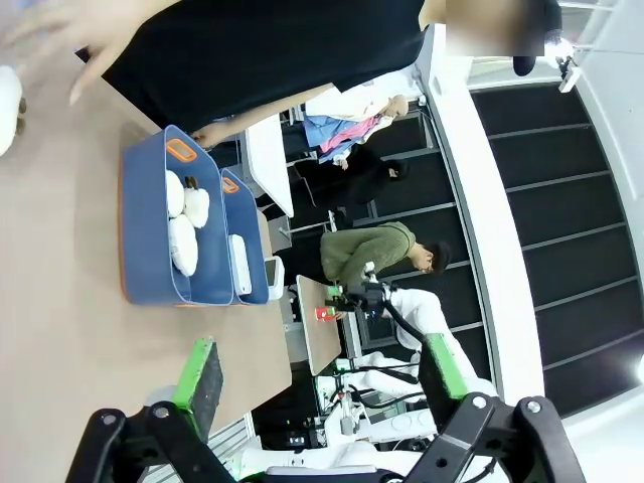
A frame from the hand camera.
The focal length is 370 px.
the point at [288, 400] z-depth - 215.6 centimetres
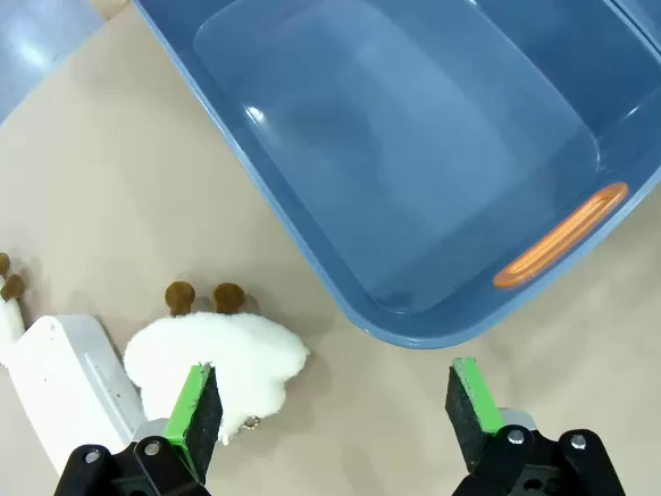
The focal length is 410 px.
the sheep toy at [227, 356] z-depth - 20.7 centimetres
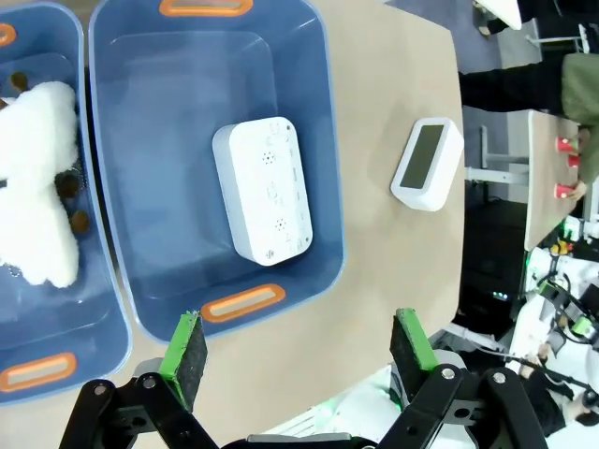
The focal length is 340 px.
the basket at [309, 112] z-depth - 31.7 centimetres
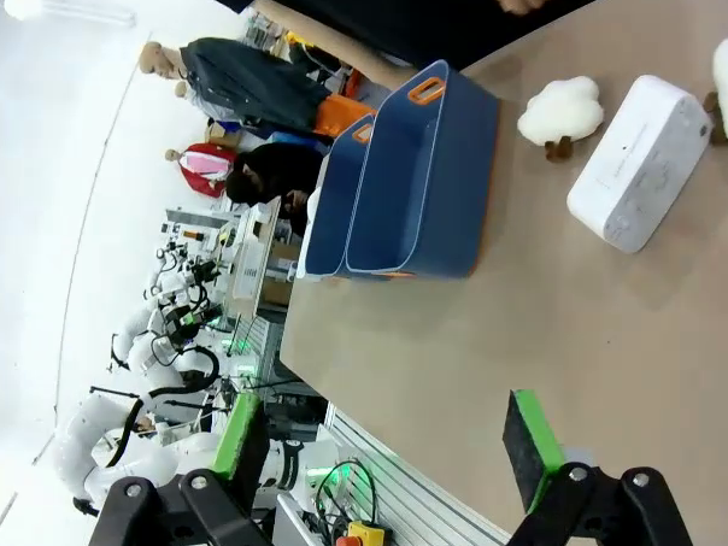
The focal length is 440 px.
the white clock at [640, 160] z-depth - 25.6 centimetres
